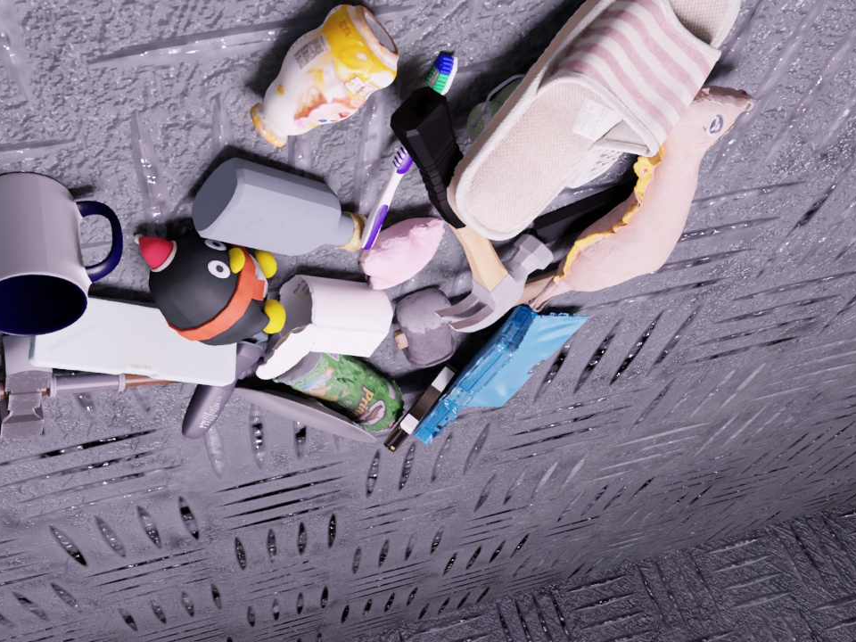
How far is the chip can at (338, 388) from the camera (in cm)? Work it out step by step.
Edge pixels: (299, 361), (400, 415)
True size across the line of sight: about 13.4 cm
Size in pixels = sqrt((400 - 299)^2 + (415 - 361)^2) = 115 px
Focal length: about 820 px
Depth = focal length * true size / size in pixels = 820 * 13.4 / 115 = 95.5 cm
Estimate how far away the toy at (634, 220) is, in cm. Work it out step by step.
Edge pixels: (709, 86), (539, 309)
True size across the line of sight: about 26.8 cm
Size in pixels = sqrt((709 - 539)^2 + (309 - 86)^2) = 280 px
Depth = focal length * true size / size in pixels = 820 * 26.8 / 280 = 78.5 cm
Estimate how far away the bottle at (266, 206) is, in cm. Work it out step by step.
Edge pixels: (197, 192), (361, 229)
True size across the line of sight: about 14.5 cm
Size in pixels = sqrt((361 - 197)^2 + (229 - 192)^2) = 168 px
Depth = focal length * true size / size in pixels = 820 * 14.5 / 168 = 70.8 cm
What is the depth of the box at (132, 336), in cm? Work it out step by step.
Edge pixels: (32, 338), (236, 361)
True size across the line of sight: about 19.6 cm
Size in pixels = sqrt((236 - 32)^2 + (361 - 338)^2) = 205 px
Depth = focal length * true size / size in pixels = 820 * 19.6 / 205 = 78.4 cm
